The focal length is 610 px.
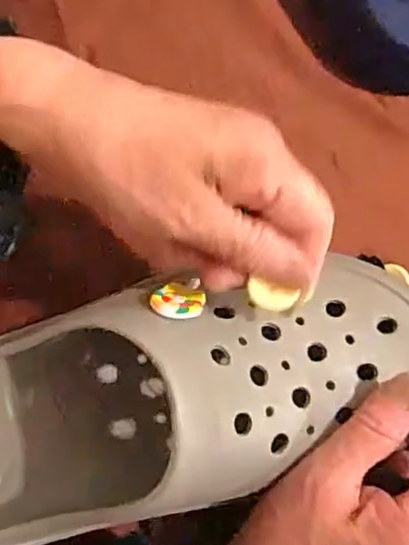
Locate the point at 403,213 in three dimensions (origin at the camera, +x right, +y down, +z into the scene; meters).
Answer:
(0.115, -0.035, 0.380)

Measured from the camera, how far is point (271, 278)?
0.254 m

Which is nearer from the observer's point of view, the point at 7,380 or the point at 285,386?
the point at 285,386

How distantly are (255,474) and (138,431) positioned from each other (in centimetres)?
6.8

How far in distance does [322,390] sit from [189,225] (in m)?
0.101

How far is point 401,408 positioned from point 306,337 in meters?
0.047

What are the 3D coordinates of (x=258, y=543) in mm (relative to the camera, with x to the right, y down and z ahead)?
(21, 112, 263)

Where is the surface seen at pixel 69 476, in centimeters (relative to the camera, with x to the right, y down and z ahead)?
(-6.5, 9.8, 29.2)

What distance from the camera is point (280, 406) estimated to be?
26.5cm

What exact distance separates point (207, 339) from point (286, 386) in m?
0.042

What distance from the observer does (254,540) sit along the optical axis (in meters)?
0.264

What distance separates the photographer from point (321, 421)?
0.274 metres

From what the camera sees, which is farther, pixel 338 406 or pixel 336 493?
pixel 338 406

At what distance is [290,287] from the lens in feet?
0.834

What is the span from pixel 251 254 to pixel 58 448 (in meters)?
0.140

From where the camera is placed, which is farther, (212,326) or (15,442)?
(15,442)

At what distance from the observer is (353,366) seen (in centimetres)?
28.8

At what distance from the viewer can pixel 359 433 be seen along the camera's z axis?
0.262 m

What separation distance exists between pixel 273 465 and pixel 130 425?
0.252ft

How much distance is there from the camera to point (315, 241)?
0.817ft

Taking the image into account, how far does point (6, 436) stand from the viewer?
0.963ft
